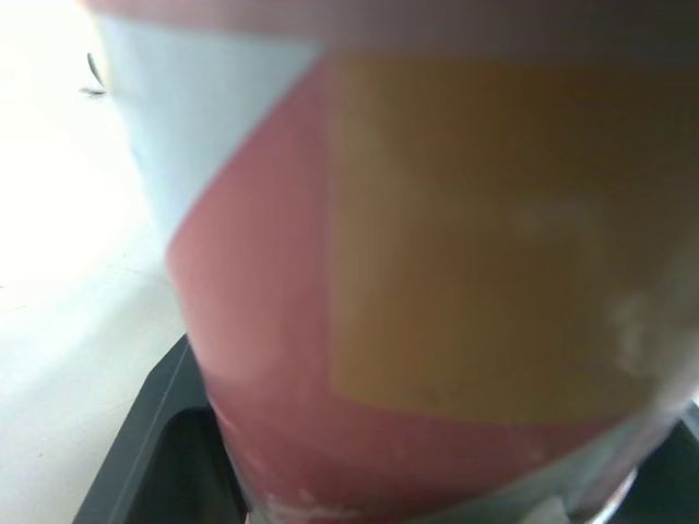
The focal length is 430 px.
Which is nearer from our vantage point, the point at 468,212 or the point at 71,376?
the point at 468,212

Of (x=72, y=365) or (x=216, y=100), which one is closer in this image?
(x=216, y=100)

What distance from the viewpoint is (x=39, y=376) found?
111mm

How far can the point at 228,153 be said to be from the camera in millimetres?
61

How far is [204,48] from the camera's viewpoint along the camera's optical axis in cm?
6.0

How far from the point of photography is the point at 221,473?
0.067 m

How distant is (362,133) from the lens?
0.049 metres

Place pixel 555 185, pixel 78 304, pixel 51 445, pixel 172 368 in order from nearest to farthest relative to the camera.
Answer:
pixel 555 185 → pixel 172 368 → pixel 51 445 → pixel 78 304

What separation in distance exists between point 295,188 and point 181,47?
0.102ft

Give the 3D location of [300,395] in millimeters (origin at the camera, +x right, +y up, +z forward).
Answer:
(-7, -19, 61)

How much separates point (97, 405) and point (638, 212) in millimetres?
118

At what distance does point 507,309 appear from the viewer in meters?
0.050

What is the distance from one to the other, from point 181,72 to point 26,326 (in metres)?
0.102

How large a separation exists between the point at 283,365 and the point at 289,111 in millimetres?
34

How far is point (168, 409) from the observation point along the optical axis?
0.206 ft

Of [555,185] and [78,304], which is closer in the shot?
[555,185]

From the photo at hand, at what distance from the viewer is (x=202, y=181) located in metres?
0.066

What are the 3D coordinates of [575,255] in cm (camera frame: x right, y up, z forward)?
(2.6, 0.1, 5.0)

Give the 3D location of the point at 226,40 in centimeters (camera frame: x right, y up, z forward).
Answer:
(-1.6, 2.9, 5.5)

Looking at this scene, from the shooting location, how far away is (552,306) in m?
0.051

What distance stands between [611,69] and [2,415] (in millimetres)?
135

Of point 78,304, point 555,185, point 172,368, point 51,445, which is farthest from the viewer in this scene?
point 78,304

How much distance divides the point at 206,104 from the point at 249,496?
6.2 centimetres
